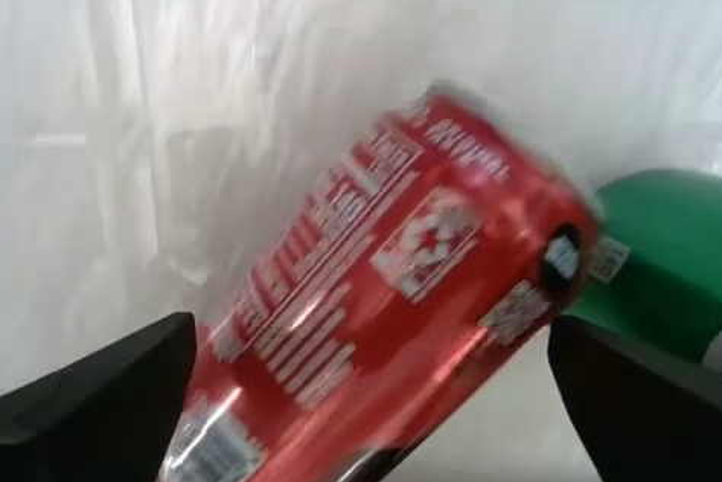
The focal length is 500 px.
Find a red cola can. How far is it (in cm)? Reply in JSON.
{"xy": [421, 269], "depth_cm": 9.3}
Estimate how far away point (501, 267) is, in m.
0.09
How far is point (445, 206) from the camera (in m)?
0.09
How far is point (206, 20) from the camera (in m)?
0.14
